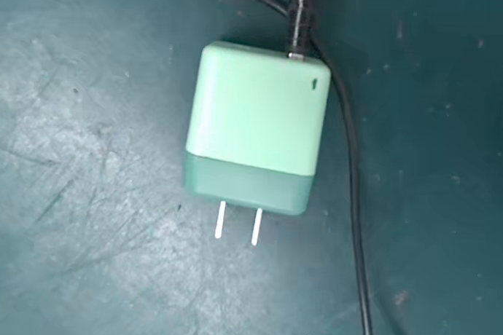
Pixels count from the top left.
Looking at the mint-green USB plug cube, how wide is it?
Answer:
~4.1 centimeters.
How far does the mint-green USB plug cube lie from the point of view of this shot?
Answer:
~15.2 centimeters.
